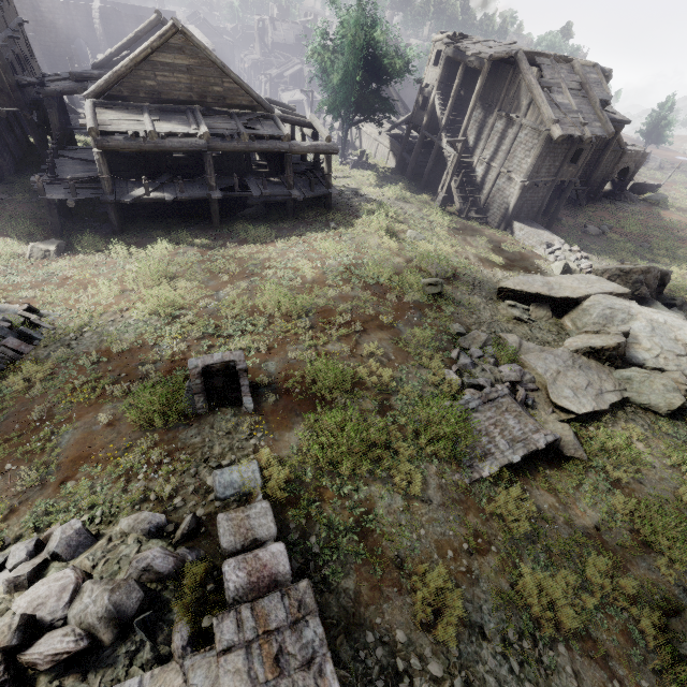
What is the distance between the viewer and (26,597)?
15.4ft

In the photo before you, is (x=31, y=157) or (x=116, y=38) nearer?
(x=31, y=157)

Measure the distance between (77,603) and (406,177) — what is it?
97.2 feet

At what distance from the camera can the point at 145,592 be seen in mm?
4793

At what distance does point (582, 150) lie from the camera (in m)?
23.0

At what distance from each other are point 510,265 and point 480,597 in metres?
18.3

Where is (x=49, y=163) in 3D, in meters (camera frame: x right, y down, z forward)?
(-13.69, -8.38, 16.02)

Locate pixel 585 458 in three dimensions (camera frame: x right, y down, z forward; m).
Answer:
(6.61, 3.15, 9.38)

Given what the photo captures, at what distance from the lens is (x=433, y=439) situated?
8641mm

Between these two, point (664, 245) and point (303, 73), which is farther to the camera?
point (303, 73)

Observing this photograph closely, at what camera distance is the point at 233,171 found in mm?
19672

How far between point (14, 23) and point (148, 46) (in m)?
13.4

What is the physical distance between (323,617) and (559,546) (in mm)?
5253

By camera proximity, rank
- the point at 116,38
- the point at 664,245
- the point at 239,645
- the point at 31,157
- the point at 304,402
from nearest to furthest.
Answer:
the point at 239,645
the point at 304,402
the point at 31,157
the point at 664,245
the point at 116,38

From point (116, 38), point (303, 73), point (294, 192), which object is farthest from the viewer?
point (303, 73)

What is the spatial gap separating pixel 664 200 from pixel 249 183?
46.3m

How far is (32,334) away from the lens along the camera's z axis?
35.0 ft

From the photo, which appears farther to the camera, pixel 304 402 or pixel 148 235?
pixel 148 235

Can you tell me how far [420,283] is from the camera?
14383 mm

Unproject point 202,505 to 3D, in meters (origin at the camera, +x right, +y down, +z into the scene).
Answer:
(-2.63, 3.01, 6.39)

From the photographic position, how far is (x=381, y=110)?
28281mm

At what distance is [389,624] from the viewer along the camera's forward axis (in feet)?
18.1

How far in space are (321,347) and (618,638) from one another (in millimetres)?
9002
